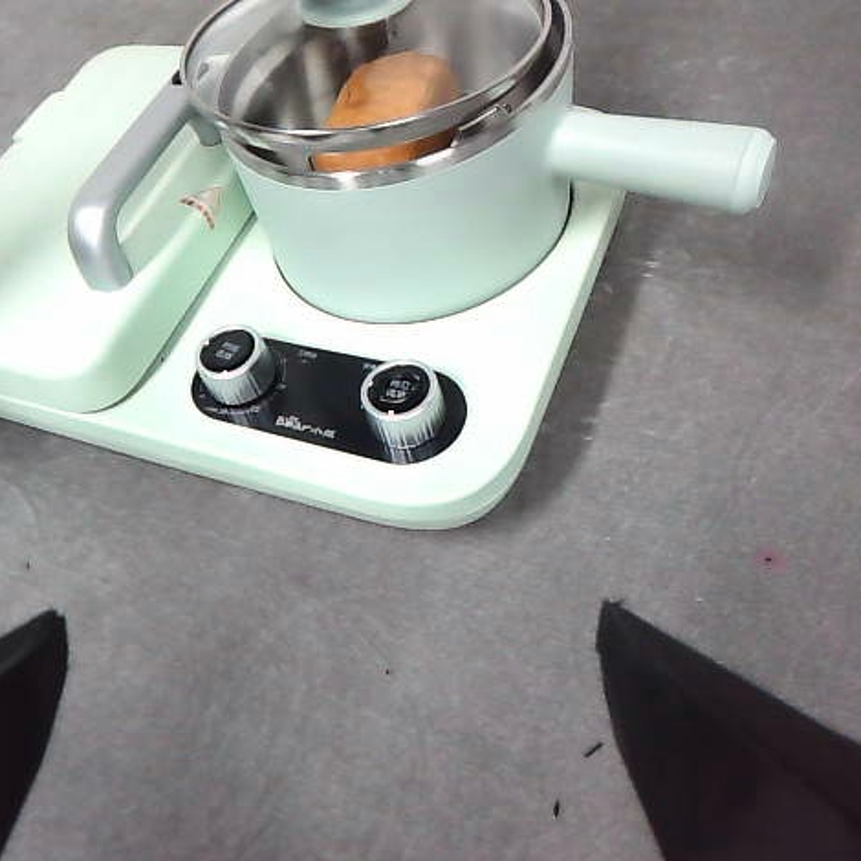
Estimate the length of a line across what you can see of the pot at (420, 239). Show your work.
Physical size ≈ 28.5 cm
Edge pixels: (105, 161), (773, 161)
Apparent size = 773 - 105 = 668 px
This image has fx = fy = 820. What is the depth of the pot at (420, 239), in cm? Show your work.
Distance from the camera = focal length × physical size / apparent size = 820 × 28.5 / 668 = 35.0 cm
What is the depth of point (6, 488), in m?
0.461
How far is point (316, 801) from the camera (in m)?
0.329
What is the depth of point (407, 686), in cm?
34.7
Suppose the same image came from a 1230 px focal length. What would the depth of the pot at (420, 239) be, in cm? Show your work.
Distance from the camera = focal length × physical size / apparent size = 1230 × 28.5 / 668 = 52.5 cm
